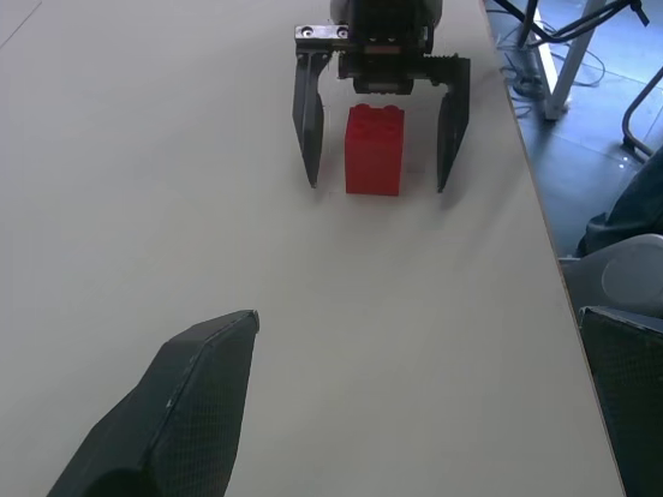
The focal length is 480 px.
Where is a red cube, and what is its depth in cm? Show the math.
Position in the image: (374, 129)
Endpoints: (372, 193), (375, 108)
Apparent size = sqrt((375 - 372)^2 + (193 - 108)^2) = 85 px
True size: about 4.9 cm
Depth = focal length * true size / apparent size = 480 * 4.9 / 85 = 27.7 cm
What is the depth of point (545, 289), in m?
0.255
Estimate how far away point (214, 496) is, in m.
0.075
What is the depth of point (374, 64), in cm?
26.2
